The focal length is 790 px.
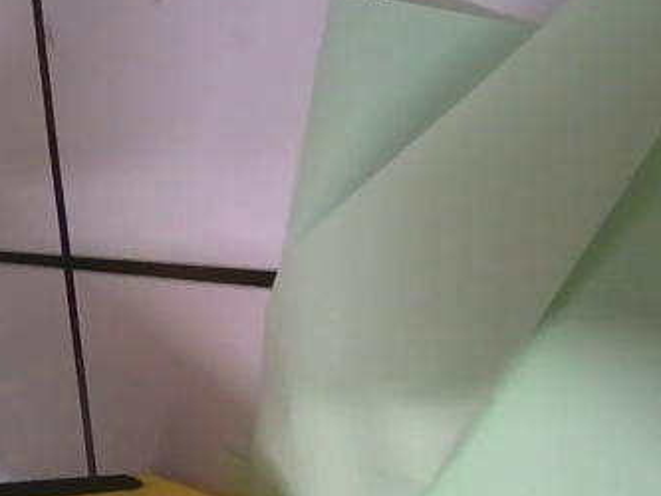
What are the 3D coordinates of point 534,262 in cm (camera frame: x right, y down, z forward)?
(3.1, 0.2, 12.2)

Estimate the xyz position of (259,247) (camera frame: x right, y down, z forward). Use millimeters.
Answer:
(-14, 0, 157)

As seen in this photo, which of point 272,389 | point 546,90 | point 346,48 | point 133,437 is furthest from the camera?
point 133,437

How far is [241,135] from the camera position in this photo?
0.16m

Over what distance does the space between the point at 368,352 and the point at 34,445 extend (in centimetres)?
13.1

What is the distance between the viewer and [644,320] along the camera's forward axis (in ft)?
0.37

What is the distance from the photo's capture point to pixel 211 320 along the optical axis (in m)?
0.17

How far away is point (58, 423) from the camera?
0.705 feet

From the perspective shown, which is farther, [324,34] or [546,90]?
[324,34]

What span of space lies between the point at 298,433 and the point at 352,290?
33 mm

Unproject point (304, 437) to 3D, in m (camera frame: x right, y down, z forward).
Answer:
(-0.005, 0.038, 0.155)

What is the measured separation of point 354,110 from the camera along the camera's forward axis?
0.456ft

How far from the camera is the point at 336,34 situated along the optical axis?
0.456ft

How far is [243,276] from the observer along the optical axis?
16.1cm

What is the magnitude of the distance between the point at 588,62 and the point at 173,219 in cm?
9.3

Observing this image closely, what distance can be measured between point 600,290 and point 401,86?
0.05 metres

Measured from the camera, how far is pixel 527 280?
0.404ft

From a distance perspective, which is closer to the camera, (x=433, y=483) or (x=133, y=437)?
(x=433, y=483)

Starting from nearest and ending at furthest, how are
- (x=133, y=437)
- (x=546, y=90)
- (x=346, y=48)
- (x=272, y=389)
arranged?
(x=546, y=90)
(x=346, y=48)
(x=272, y=389)
(x=133, y=437)

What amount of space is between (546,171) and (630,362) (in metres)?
0.03

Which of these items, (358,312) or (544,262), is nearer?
(544,262)

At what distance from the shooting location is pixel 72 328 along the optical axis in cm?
20.4

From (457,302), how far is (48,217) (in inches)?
4.70
